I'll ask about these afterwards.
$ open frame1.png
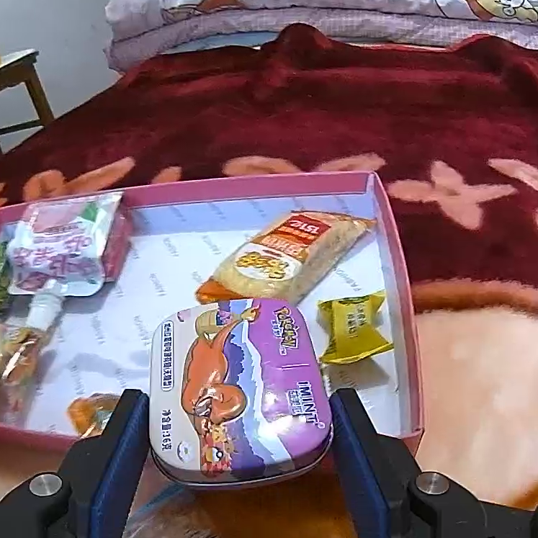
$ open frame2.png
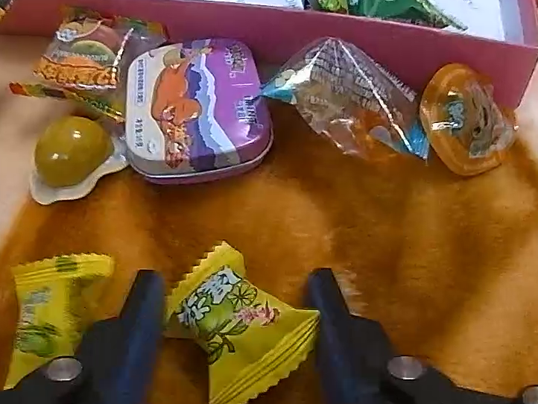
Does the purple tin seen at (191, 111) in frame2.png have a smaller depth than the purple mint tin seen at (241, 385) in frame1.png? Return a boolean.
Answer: False
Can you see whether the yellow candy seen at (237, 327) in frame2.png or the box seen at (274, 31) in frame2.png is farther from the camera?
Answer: The box
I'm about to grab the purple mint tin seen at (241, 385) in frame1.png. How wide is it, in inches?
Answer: 2 inches
